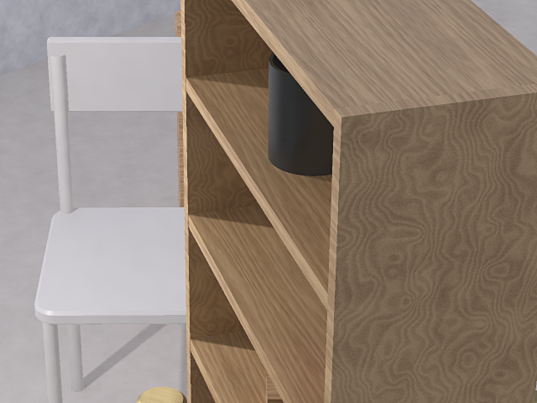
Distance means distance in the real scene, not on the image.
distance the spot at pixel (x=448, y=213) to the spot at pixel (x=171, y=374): 2.4 m
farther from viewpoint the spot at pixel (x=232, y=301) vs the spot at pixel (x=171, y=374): the spot at pixel (x=171, y=374)
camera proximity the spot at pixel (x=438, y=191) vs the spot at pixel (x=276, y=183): the spot at pixel (x=438, y=191)
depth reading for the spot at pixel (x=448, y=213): 1.1 m
